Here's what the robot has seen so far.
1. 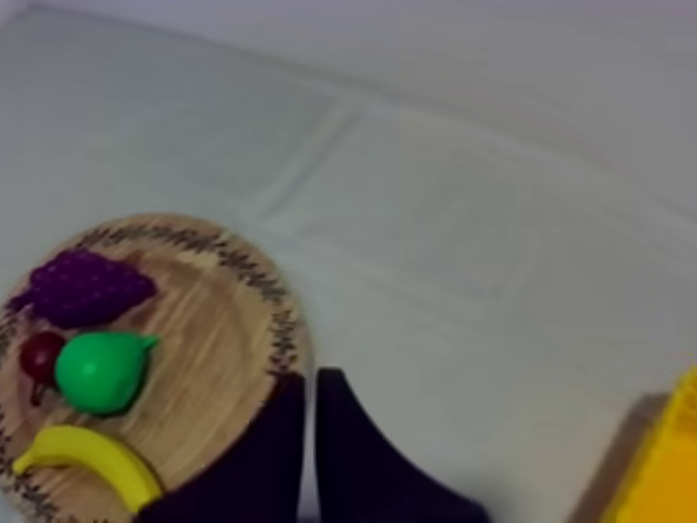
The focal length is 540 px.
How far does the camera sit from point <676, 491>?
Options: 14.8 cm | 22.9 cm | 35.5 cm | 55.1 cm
35.5 cm
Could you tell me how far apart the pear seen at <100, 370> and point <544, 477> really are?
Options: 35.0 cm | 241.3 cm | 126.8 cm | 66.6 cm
35.0 cm
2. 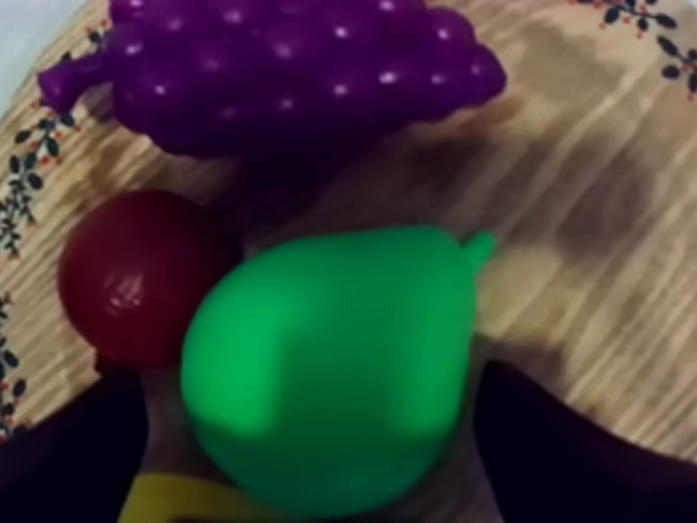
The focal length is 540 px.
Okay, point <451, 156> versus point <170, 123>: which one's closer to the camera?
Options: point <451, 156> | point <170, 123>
point <170, 123>
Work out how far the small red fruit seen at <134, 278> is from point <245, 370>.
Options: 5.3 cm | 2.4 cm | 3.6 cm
3.6 cm
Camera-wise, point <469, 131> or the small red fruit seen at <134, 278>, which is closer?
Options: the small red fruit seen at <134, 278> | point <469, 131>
the small red fruit seen at <134, 278>
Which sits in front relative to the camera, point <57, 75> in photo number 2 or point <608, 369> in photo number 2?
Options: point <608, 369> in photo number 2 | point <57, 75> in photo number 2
point <57, 75> in photo number 2
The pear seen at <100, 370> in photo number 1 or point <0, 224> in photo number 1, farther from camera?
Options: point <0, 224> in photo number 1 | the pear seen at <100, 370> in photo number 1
point <0, 224> in photo number 1
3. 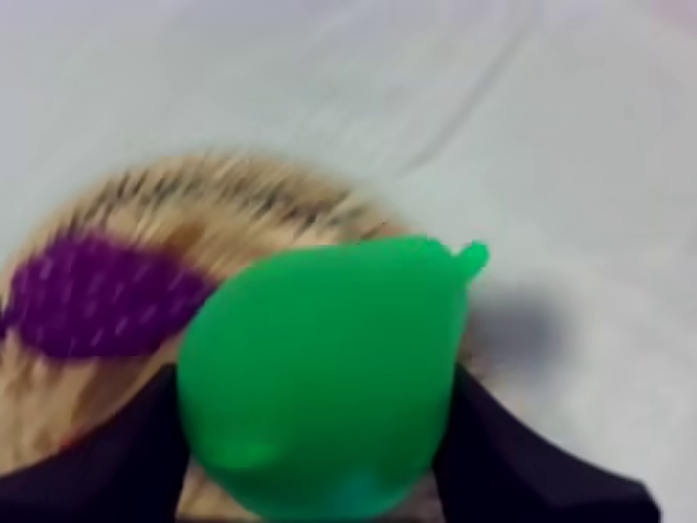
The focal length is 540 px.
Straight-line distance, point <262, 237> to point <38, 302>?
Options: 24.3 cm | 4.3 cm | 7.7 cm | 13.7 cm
13.7 cm
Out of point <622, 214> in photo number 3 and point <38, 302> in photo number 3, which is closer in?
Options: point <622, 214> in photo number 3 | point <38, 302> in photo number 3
point <38, 302> in photo number 3
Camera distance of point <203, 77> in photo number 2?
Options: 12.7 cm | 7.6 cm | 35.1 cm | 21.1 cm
12.7 cm
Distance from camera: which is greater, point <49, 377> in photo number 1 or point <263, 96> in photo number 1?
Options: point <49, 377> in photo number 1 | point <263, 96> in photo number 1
point <263, 96> in photo number 1
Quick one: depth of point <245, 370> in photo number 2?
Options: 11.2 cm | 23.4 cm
11.2 cm
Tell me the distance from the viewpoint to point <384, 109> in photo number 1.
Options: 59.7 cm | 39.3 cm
59.7 cm
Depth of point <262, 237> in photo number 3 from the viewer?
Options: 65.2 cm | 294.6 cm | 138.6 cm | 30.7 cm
30.7 cm
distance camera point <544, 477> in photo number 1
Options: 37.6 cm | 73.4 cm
37.6 cm
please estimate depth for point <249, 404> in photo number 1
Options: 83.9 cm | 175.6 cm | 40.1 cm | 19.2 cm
40.1 cm
